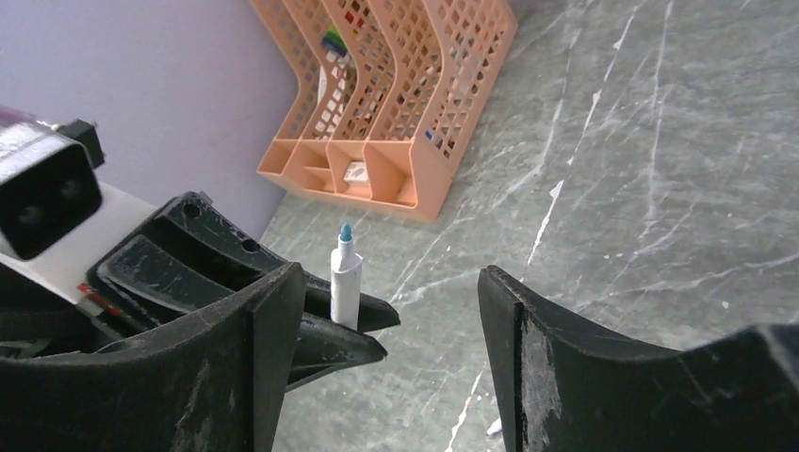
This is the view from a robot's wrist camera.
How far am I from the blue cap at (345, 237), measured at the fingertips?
0.023 metres
